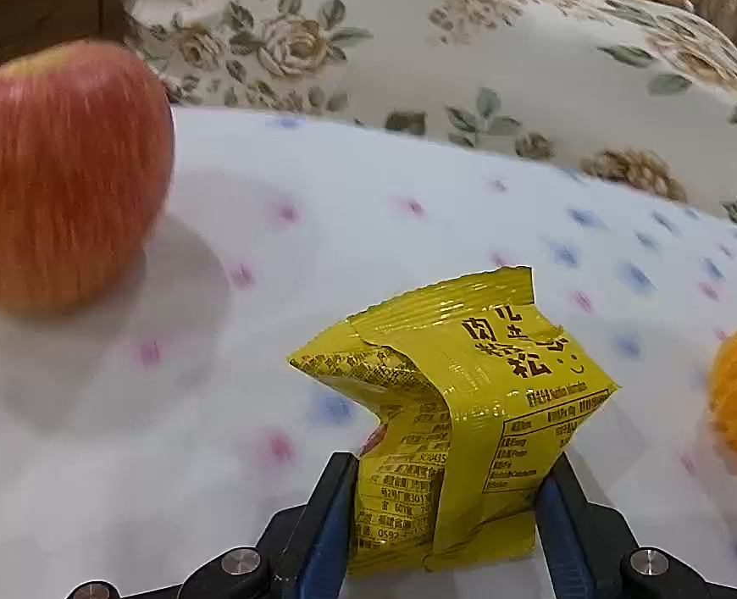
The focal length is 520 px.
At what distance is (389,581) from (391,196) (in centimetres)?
15.2

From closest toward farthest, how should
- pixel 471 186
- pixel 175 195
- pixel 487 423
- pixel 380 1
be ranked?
pixel 487 423 → pixel 175 195 → pixel 471 186 → pixel 380 1

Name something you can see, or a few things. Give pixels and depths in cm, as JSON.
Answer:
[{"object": "apple", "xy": [41, 174], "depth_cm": 11.1}, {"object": "yellow snack wrapper", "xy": [461, 419], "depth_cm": 8.8}]

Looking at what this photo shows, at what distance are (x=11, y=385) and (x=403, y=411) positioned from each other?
0.394 feet

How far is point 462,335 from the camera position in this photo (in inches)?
4.27

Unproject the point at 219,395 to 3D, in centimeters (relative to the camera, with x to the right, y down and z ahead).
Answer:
(-4.2, 2.6, 14.2)

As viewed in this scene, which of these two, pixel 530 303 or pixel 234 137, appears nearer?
pixel 530 303

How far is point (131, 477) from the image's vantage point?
0.120 meters

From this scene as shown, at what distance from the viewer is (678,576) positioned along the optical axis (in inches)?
2.44

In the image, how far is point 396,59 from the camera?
77.7 centimetres

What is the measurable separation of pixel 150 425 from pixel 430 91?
0.746 metres

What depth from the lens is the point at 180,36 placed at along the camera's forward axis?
0.940m

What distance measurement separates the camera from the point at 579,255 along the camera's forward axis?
206 millimetres

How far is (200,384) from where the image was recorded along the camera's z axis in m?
0.143

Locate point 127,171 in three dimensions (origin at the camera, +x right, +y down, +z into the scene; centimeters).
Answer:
(-6.8, -3.6, 13.2)

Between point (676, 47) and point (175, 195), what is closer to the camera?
point (175, 195)

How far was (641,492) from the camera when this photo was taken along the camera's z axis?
0.132 m

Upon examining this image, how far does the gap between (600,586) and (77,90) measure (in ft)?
0.523
